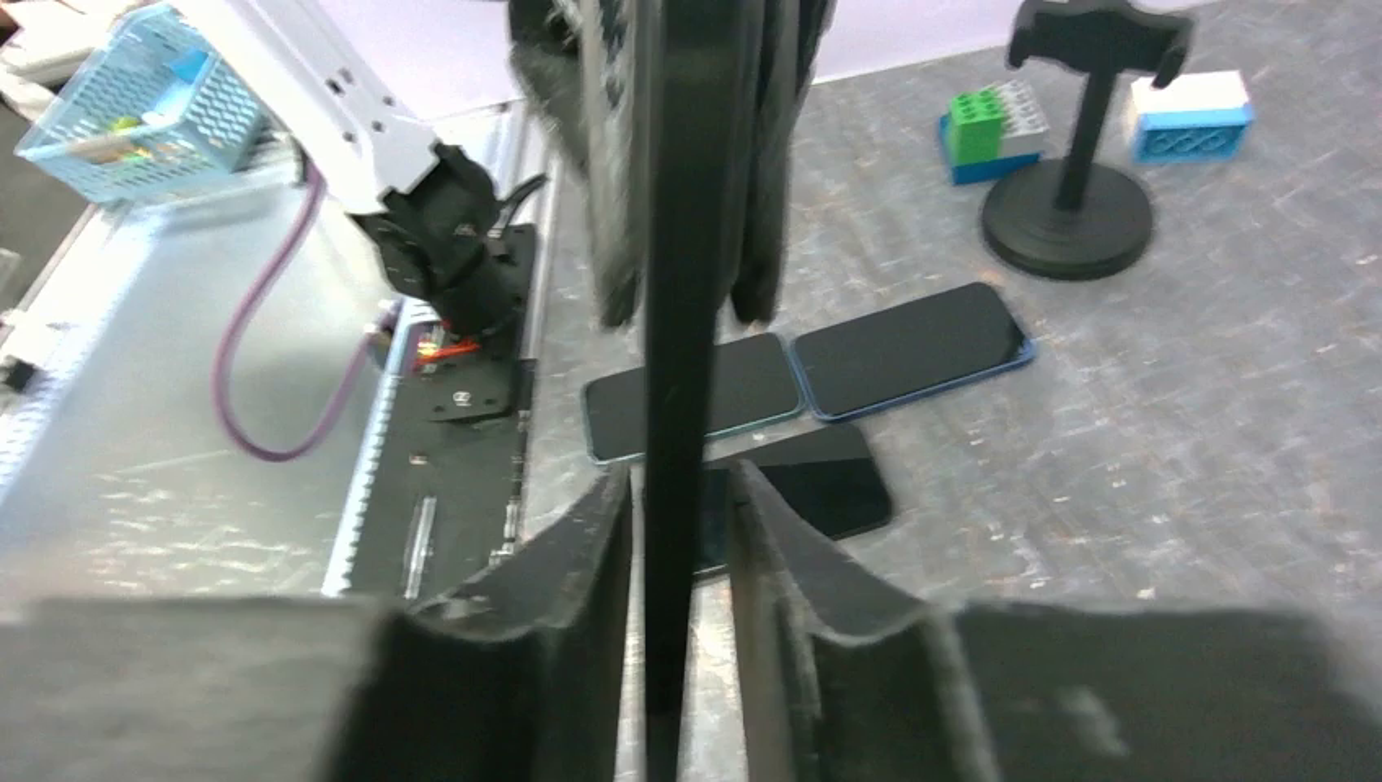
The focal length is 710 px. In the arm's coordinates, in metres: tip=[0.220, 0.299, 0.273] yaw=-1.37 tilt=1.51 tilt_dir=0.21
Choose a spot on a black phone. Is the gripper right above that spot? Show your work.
Black phone: at (818, 465)
Going straight down, the gripper lands at: (784, 718)
Error right in the image ≈ 0.033 m
Error up in the image ≈ 0.141 m
Image right, in the arm's axes = (cos(yaw), sin(yaw)) = (cos(-1.37), sin(-1.37)) = (0.199, -0.980)
Image up, in the arm's axes = (-sin(yaw), cos(yaw)) = (0.980, 0.199)
Move = error right × image right + error up × image up = 0.033 × (0.199, -0.980) + 0.141 × (0.980, 0.199) = (0.145, -0.004) m
Target = tip + move = (0.220, 0.299) + (0.145, -0.004) = (0.365, 0.295) m
Length of the move = √(0.145² + (-0.004)²) = 0.145 m
Lined up (within 0.02 m)? 0.145 ≥ 0.02, so no
